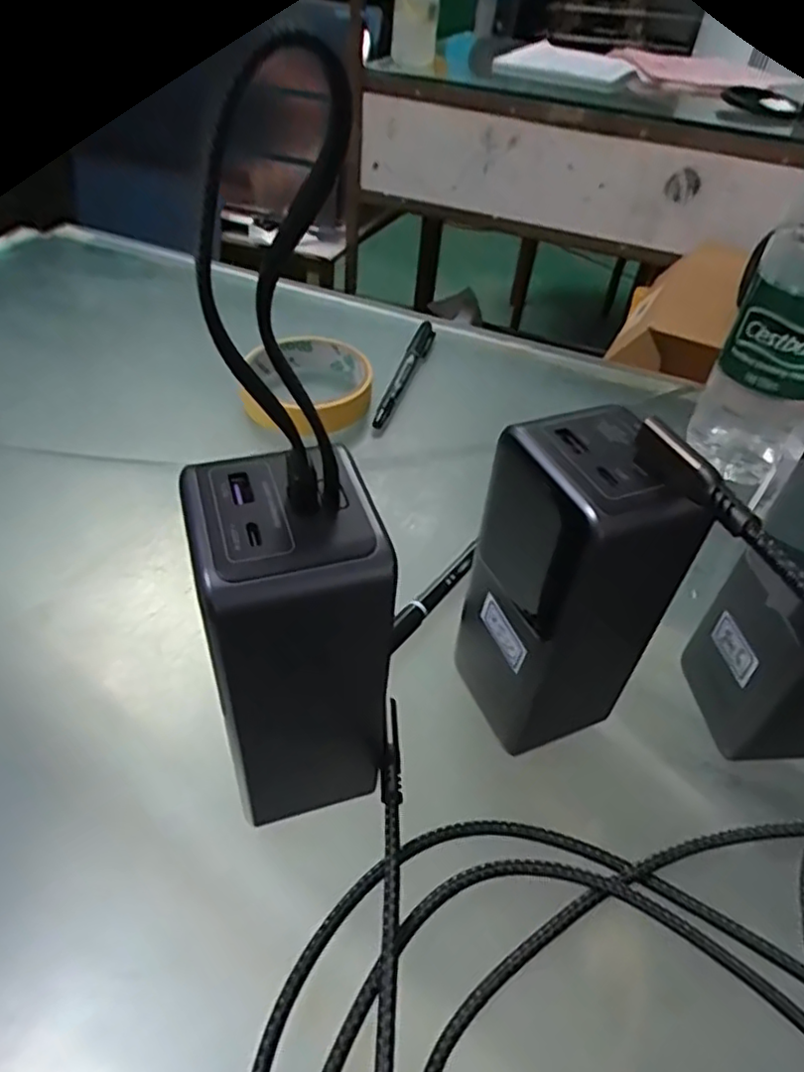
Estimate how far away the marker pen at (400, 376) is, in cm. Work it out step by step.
Edge pixels: (431, 323), (377, 430)
True size across the view ~ 8.3 cm
Size in the image = sqrt((431 - 377)**2 + (430 - 323)**2) = 120 px
Focal length ~ 670 px
Distance from the camera = focal length * true size / size in the image = 670 * 8.3 / 120 = 46.3 cm
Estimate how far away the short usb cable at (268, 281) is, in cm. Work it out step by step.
Edge pixels: (311, 33), (295, 512)
True size across the view ~ 9.9 cm
Size in the image = sqrt((311 - 295)**2 + (512 - 33)**2) = 479 px
Distance from the camera = focal length * true size / size in the image = 670 * 9.9 / 479 = 13.8 cm
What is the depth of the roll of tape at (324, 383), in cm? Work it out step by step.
Edge pixels: (240, 391), (372, 391)
True size across the view ~ 8.6 cm
Size in the image = 372 - 240 = 132 px
Distance from the camera = focal length * true size / size in the image = 670 * 8.6 / 132 = 43.7 cm
